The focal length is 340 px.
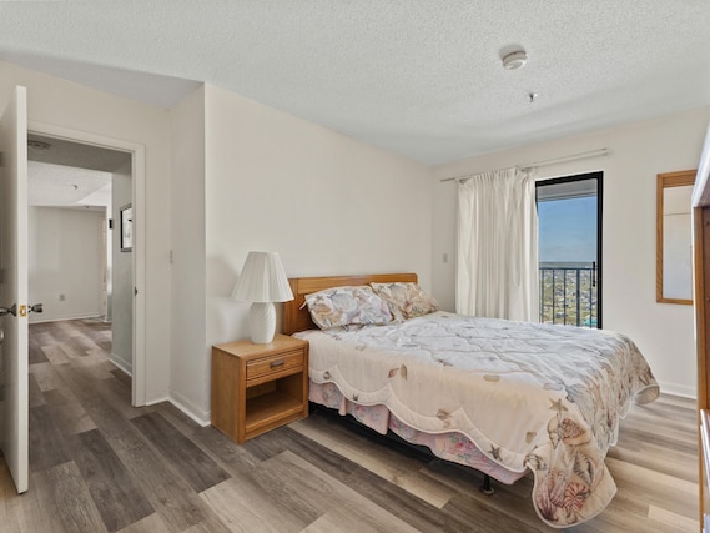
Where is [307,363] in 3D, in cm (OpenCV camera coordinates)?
(-35, 73, 256)

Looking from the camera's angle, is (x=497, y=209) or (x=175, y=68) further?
(x=497, y=209)

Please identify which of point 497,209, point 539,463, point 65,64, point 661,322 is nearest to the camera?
point 539,463

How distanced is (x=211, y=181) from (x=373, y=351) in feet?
5.47

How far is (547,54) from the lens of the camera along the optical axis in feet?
6.83

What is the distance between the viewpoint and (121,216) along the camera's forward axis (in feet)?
12.3

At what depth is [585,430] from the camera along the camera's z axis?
143 cm

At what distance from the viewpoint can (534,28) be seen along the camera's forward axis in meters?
1.85

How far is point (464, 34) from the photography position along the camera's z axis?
190 cm

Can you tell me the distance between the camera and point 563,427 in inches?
57.2

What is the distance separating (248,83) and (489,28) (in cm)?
161

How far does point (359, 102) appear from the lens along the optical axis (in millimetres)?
2756

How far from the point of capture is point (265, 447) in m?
2.16

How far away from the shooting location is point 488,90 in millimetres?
2544

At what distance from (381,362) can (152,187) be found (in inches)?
90.8

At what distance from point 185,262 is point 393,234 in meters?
2.32

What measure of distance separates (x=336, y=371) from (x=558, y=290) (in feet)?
11.2

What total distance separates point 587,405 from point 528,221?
2472 mm

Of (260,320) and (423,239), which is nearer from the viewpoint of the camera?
(260,320)

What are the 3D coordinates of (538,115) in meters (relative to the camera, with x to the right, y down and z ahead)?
(1.59, -1.31, 2.97)

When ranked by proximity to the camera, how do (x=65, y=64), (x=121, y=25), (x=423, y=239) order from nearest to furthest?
(x=121, y=25), (x=65, y=64), (x=423, y=239)

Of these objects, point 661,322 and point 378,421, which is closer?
point 378,421

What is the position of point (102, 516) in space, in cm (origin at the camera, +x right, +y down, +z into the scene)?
(-116, 115, 158)
